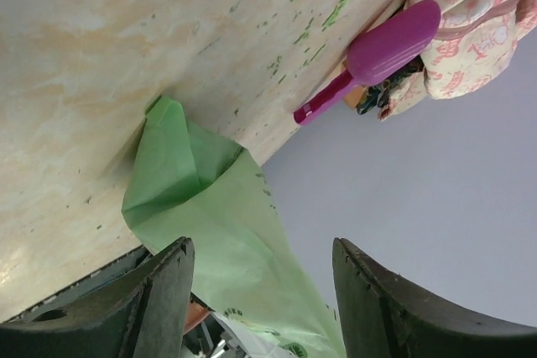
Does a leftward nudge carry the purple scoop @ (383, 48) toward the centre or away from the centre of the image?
toward the centre
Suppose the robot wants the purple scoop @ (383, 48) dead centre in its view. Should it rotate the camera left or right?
right
